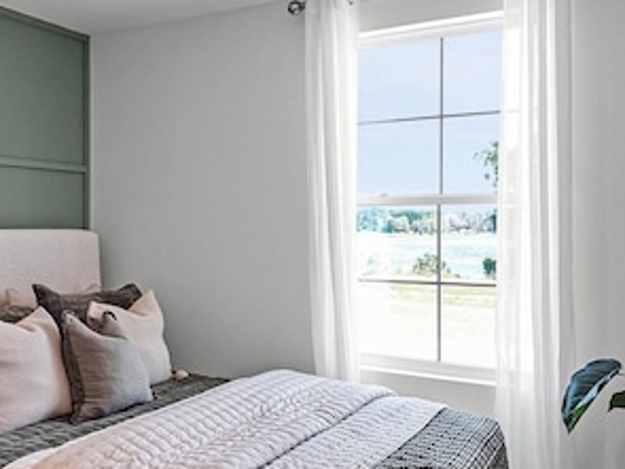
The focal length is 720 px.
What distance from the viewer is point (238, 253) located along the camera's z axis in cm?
374

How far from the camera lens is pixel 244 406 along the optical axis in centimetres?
262

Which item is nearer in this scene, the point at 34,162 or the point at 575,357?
the point at 575,357

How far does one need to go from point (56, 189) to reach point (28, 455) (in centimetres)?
208

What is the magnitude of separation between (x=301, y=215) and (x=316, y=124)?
1.51 ft

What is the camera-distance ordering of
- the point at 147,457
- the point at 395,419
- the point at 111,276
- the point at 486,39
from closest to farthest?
the point at 147,457
the point at 395,419
the point at 486,39
the point at 111,276

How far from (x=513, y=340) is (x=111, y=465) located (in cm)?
177

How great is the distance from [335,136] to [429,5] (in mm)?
713

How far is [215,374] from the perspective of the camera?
12.4ft

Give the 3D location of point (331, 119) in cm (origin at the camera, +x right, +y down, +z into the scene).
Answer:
(7, -53, 340)

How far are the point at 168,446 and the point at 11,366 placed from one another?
722mm

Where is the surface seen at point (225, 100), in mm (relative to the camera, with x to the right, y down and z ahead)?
(-466, -704, 3749)

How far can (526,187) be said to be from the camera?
10.0 ft

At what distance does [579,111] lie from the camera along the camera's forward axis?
10.1 ft

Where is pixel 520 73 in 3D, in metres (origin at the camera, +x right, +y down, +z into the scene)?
(0.81, -0.65, 3.08)

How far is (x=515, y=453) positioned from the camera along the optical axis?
311 centimetres

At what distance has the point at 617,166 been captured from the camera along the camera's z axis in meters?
3.04

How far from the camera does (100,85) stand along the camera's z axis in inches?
161

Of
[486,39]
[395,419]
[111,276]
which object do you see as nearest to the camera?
[395,419]

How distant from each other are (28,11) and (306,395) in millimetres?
2451

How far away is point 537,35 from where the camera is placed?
3.03 metres

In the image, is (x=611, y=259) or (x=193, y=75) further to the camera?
(x=193, y=75)

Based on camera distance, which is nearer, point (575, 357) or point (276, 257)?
point (575, 357)
